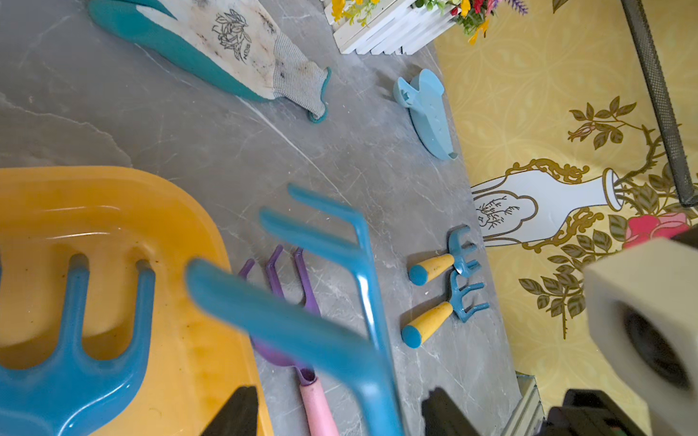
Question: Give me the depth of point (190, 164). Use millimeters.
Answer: 240 millimeters

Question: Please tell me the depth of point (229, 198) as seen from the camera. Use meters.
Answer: 0.256 meters

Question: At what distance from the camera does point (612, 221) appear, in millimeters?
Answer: 553 millimeters

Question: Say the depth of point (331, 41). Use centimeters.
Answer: 40.6 centimeters

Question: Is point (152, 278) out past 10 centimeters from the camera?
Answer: yes

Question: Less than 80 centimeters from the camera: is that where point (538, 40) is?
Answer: yes

